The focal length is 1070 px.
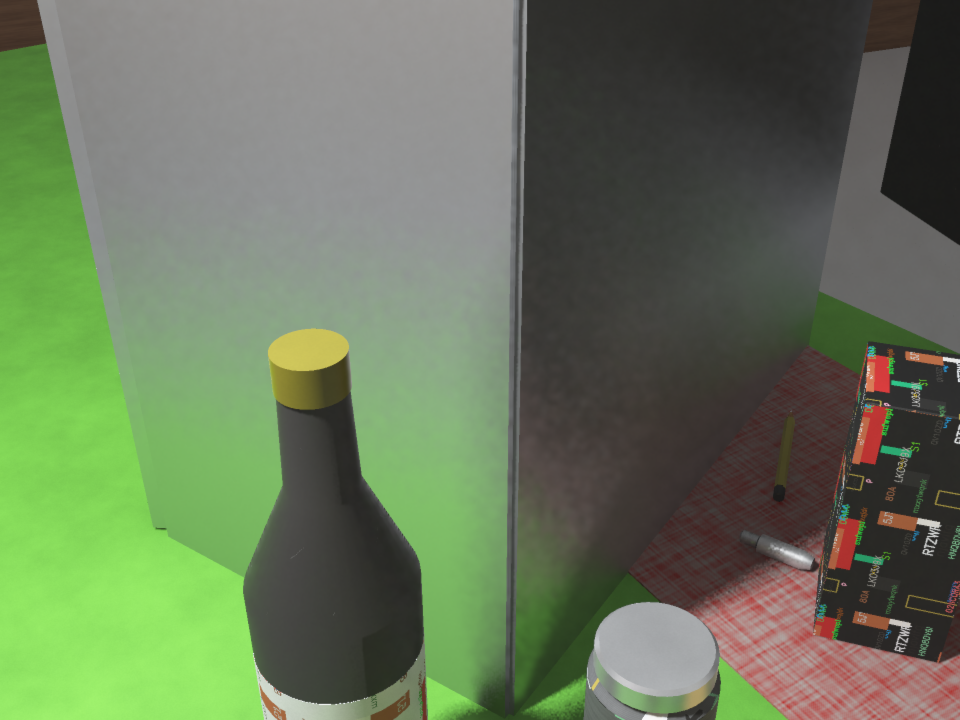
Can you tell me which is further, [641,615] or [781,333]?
[781,333]

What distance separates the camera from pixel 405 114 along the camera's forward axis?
1.516 feet

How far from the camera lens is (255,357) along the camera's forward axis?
1.981ft

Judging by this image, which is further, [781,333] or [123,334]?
[781,333]

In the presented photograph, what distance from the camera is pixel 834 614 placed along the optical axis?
66.3cm

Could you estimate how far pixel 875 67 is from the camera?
3672 millimetres

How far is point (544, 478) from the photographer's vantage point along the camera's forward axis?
560 millimetres

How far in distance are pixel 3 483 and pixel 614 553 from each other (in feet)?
1.522

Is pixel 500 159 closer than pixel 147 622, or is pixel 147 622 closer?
pixel 500 159

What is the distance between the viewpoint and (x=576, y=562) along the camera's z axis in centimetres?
63.7

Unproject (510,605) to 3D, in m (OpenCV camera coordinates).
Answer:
(0.017, 0.133, 0.582)

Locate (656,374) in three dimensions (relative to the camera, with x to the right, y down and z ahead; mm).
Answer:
(108, 9, 656)

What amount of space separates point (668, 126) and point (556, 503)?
209mm

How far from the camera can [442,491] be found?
0.563 metres

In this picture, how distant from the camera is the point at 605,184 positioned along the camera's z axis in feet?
1.690

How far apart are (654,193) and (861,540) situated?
241 mm

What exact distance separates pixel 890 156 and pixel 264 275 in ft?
1.987

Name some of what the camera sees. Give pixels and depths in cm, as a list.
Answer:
- plug [778,550]: 72.7 cm
- jar [653,666]: 48.4 cm
